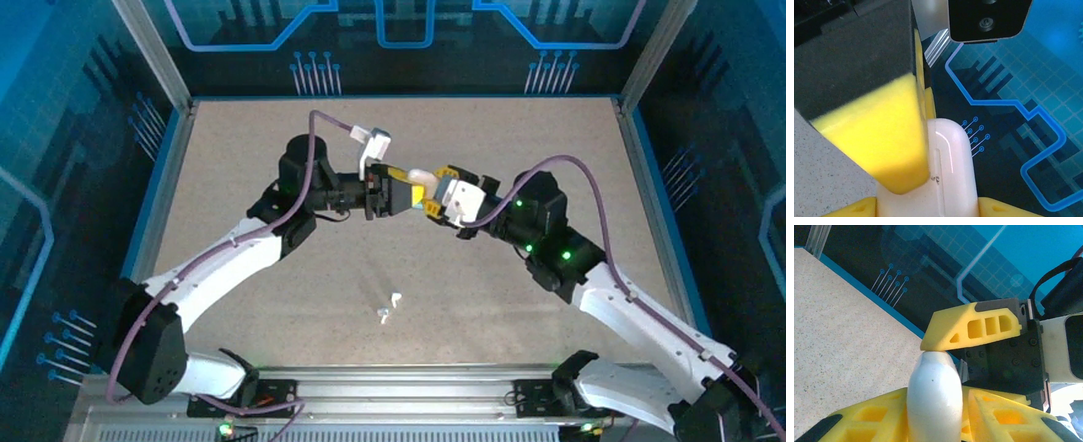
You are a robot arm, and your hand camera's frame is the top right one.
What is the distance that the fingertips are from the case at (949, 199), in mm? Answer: 16 millimetres
